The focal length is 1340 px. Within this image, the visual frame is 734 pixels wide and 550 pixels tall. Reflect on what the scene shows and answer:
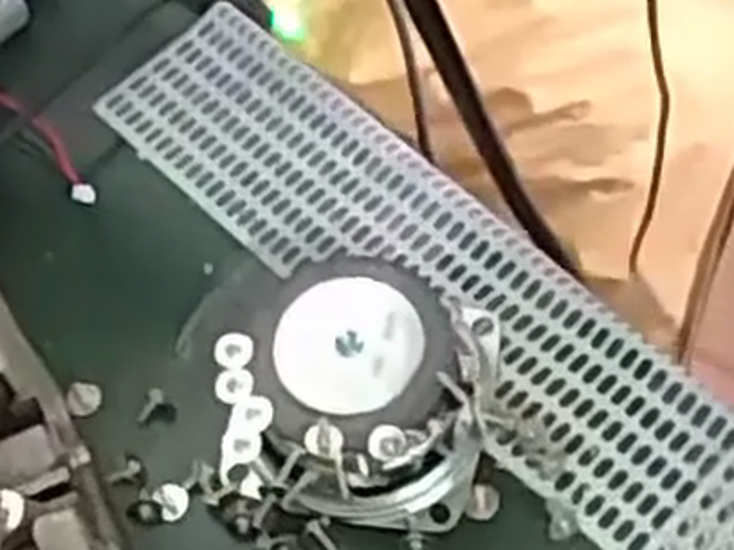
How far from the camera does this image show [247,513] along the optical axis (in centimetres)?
28.7

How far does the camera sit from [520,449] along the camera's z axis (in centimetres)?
29.2

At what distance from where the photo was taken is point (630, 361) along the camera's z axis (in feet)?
0.98

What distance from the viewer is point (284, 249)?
1.065ft

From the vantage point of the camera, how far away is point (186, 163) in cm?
34.1

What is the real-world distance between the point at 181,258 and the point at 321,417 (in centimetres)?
7.2

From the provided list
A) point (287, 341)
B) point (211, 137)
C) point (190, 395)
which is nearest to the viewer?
point (287, 341)

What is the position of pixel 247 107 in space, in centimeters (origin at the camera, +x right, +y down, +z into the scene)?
(-3.0, -4.3, 34.6)

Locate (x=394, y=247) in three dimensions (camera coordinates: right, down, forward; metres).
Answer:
(0.007, -0.006, 0.321)

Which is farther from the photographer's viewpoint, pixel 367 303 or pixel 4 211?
pixel 4 211

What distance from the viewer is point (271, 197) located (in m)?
0.33

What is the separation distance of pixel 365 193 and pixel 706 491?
0.11m

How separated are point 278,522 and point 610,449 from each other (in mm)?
73

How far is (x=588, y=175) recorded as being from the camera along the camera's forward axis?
920mm

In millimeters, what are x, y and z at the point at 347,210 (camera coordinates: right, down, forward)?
(-5, -16, 328)

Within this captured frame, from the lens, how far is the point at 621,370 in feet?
0.98

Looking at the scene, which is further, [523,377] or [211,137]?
[211,137]

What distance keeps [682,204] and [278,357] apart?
27.76 inches

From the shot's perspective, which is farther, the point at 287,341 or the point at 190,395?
the point at 190,395

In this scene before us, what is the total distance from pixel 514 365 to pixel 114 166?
0.11m

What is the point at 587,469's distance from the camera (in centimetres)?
28.9

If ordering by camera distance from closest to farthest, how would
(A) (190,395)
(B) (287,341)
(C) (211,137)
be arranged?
(B) (287,341)
(A) (190,395)
(C) (211,137)
